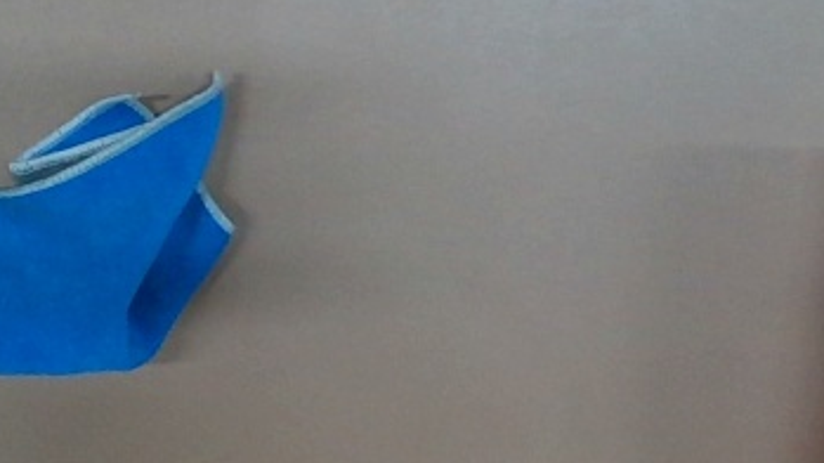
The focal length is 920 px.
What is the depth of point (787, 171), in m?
0.513
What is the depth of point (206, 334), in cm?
54.4
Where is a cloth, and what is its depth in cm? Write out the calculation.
Pixel: (69, 256)
Edge pixels: (67, 124), (77, 375)
Size in pixels = √((77 - 67)² + (375 - 124)²) = 251 px
True size ≈ 14.4 cm
Depth = focal length × true size / size in pixels = 920 × 14.4 / 251 = 52.8 cm
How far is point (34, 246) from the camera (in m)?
0.498
